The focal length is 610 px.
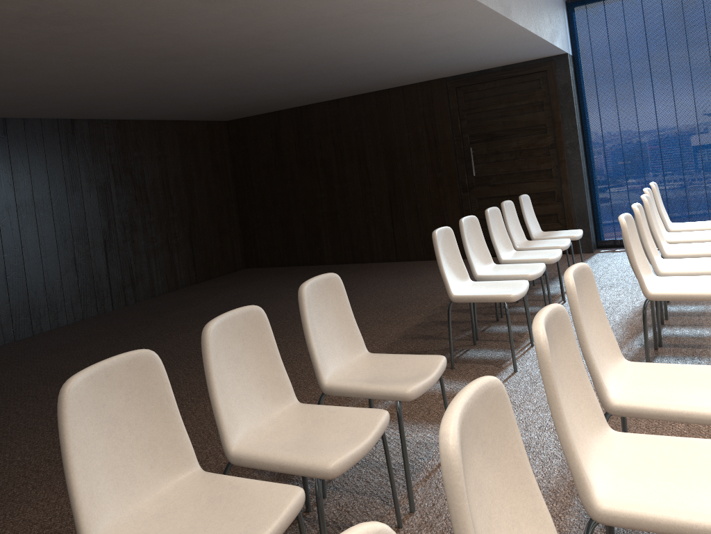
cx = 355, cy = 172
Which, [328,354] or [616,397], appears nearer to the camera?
[616,397]

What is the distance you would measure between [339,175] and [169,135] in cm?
257

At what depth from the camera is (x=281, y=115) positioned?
31.2ft

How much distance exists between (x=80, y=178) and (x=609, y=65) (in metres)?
6.67

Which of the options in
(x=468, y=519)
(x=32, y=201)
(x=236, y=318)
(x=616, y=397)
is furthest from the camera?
(x=32, y=201)

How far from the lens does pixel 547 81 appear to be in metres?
7.57

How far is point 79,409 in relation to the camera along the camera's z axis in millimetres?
1709

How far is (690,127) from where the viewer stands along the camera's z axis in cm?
703

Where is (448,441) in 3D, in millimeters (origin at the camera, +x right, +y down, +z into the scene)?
(163, 468, 1061)

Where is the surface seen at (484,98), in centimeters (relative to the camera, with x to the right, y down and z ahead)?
(169, -98, 800)

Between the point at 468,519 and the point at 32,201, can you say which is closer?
the point at 468,519

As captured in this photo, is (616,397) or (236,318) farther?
(236,318)

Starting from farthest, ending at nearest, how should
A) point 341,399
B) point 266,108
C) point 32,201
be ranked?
point 266,108 > point 32,201 > point 341,399

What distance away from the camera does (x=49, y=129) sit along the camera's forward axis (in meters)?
7.29

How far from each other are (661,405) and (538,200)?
5905 mm

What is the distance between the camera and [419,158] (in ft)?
27.7

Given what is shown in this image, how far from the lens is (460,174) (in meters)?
8.17

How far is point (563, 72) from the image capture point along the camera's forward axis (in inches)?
294

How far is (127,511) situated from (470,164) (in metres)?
6.83

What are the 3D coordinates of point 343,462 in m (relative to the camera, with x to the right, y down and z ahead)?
(-0.04, 0.91, 1.92)

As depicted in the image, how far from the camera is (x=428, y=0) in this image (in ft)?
13.7

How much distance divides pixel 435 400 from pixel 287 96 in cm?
528

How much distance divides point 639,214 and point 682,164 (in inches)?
144
